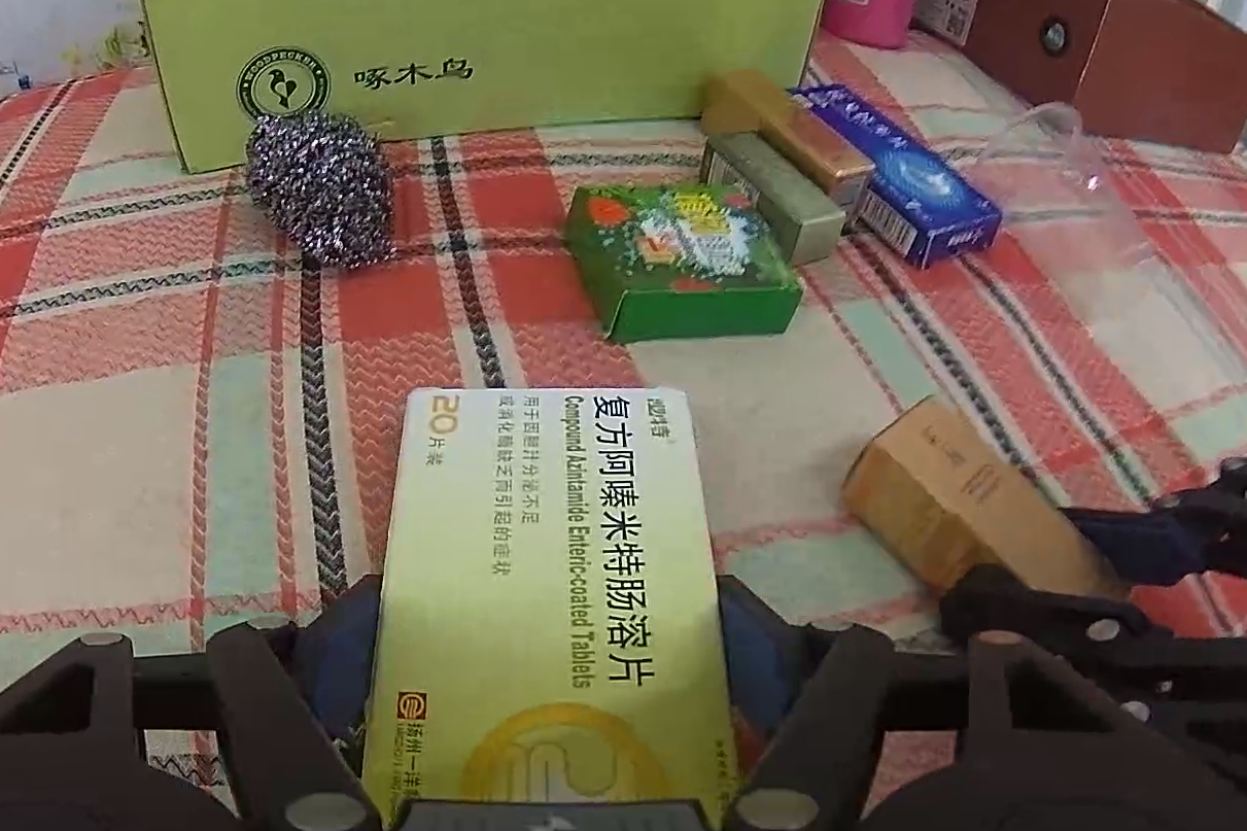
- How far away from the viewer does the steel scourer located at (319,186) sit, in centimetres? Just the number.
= 22.5
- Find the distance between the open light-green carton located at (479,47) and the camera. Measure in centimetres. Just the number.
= 27.6
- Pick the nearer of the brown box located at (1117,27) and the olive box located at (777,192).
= olive box
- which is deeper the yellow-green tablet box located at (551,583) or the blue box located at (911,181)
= blue box
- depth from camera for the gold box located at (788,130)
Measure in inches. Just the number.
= 11.0
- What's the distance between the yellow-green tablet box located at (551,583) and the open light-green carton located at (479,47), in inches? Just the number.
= 8.7
